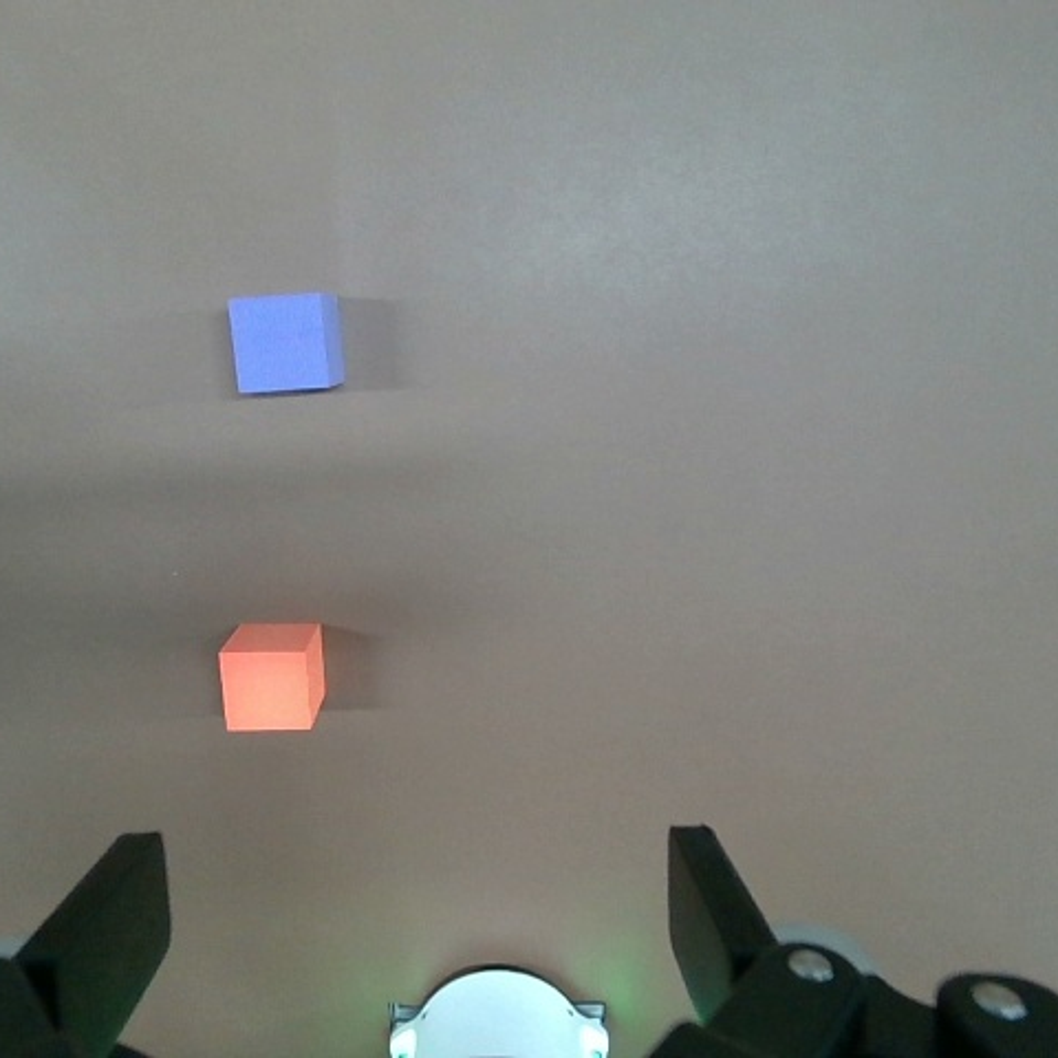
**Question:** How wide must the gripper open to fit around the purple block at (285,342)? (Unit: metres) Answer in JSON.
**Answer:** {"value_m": 0.071}

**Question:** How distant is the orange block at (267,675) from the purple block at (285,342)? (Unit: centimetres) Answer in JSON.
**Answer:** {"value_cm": 23.1}

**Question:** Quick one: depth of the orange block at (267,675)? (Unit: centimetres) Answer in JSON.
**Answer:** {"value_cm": 60.2}

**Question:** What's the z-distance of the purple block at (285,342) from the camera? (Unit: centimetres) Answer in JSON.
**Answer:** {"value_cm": 54.4}

